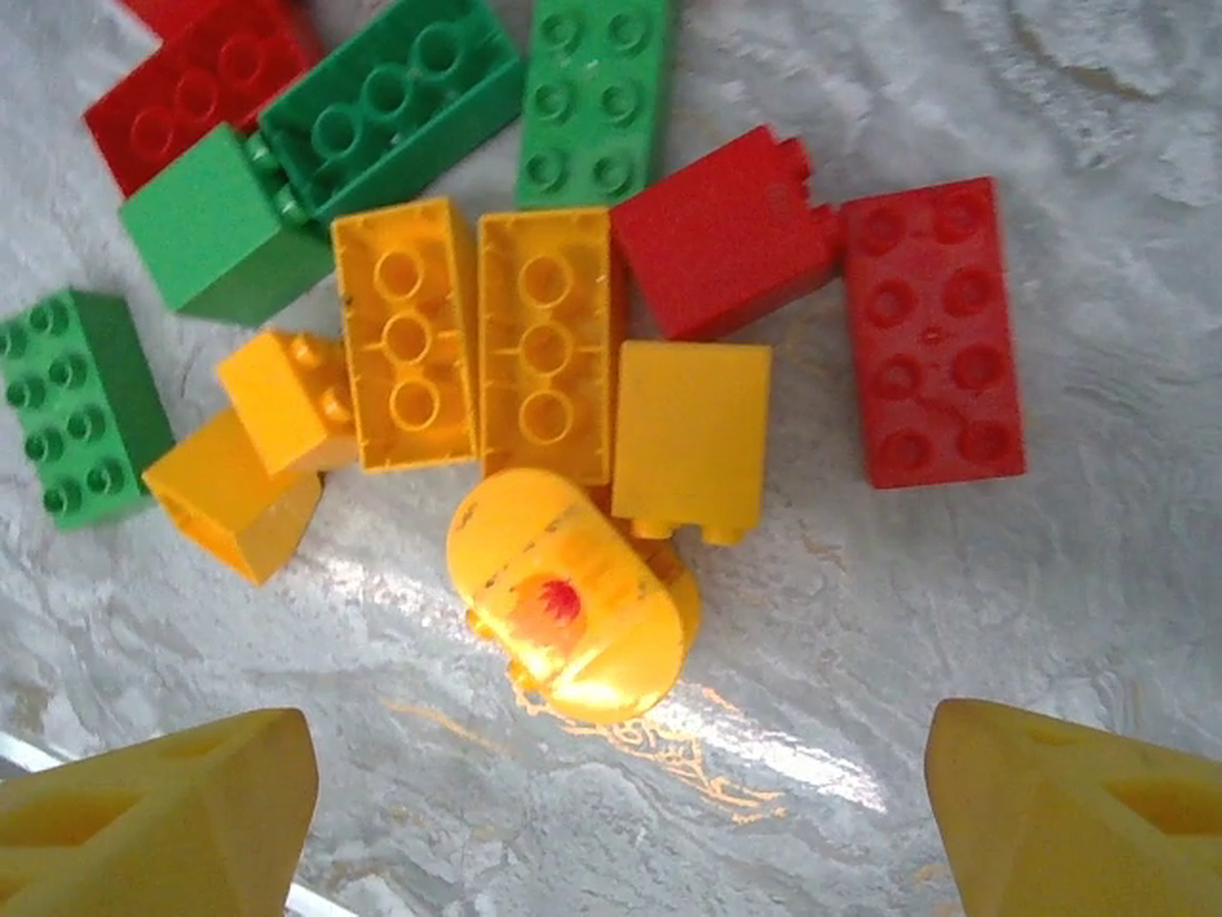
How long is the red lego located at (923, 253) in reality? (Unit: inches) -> 2.5
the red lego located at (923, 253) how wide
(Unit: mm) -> 32
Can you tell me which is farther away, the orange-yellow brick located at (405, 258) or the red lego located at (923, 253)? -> orange-yellow brick
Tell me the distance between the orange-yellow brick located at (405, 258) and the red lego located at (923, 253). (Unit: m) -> 0.120
